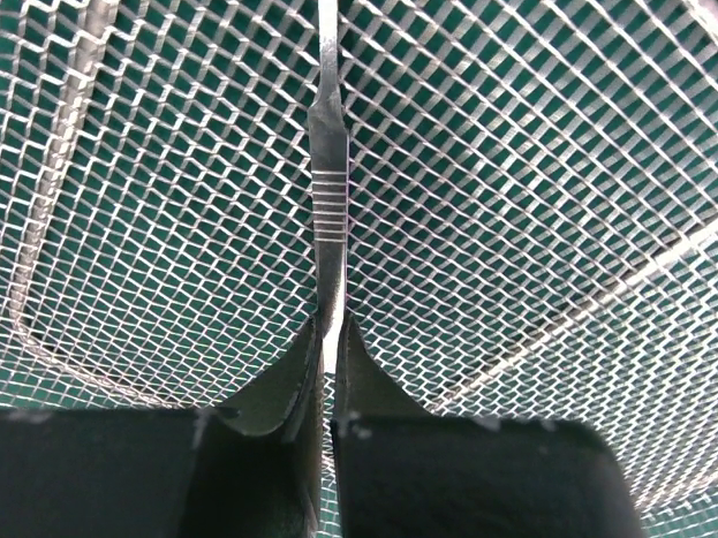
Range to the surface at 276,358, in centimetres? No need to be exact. About 18 cm.
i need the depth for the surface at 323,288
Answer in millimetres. About 145 mm.
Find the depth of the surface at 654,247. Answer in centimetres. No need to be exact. About 14 cm.
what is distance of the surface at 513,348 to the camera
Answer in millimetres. About 169 mm.
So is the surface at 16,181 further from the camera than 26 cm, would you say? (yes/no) No.
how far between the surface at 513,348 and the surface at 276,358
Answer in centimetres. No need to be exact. About 9 cm.
